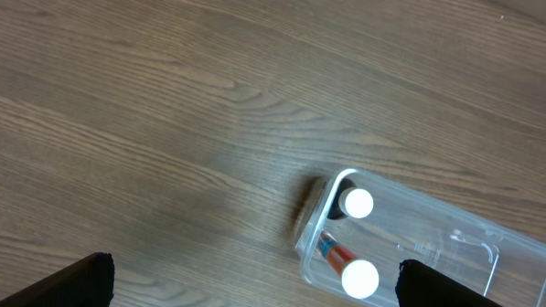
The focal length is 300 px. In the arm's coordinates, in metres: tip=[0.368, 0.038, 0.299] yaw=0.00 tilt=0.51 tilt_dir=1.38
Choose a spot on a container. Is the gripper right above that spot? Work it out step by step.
Container: at (414, 227)
Spot straight below the gripper: (228, 199)
Offset right in the image ≈ 0.265 m
Offset up in the image ≈ -0.040 m
Image right, in the arm's axes = (cos(yaw), sin(yaw)) = (cos(0.00), sin(0.00)) = (1.000, 0.000)
Image up, in the arm's axes = (-sin(yaw), cos(yaw)) = (0.000, 1.000)
Move = offset right * image right + offset up * image up = 0.265 * (1.000, 0.000) + (-0.040) * (0.000, 1.000) = (0.265, -0.040) m
Goal = tip + move = (0.368, 0.038) + (0.265, -0.040) = (0.633, -0.002) m
Length of the move = sqrt(0.265^2 + (-0.040)^2) = 0.268 m
Lined up (within 0.02 m)? 0.268 >= 0.02, so no
